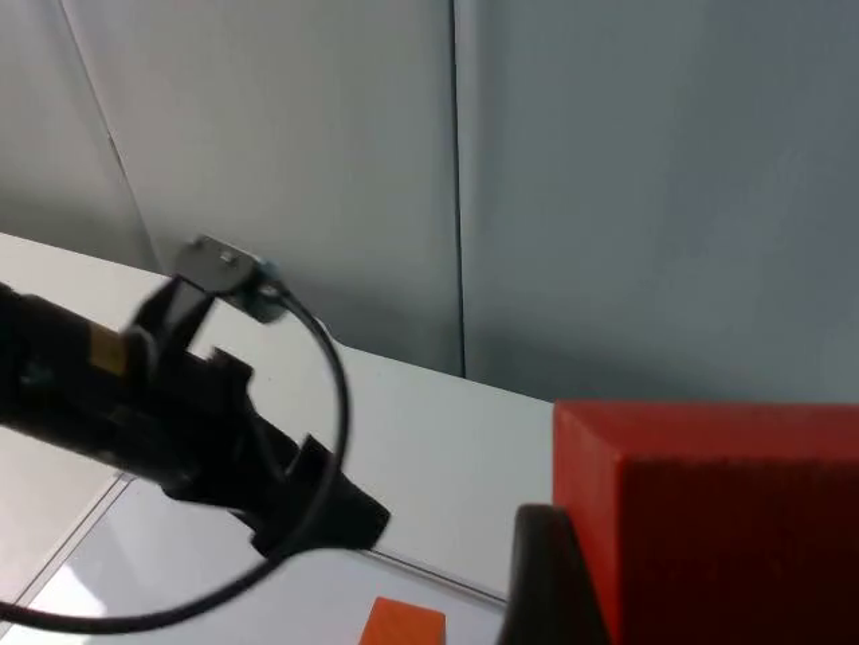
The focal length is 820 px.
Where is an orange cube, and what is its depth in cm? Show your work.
Position in the image: (404, 625)
Opposite edges: (367, 620), (446, 620)
Size in pixels = 446 - 367 = 79 px
Real size ~ 5.2 cm
Distance = focal length * real size / size in pixels = 820 * 5.2 / 79 = 54.0 cm
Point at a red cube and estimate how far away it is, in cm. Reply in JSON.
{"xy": [712, 516], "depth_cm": 8.3}
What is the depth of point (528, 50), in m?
0.590
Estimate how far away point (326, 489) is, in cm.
36.9
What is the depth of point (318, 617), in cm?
60.9
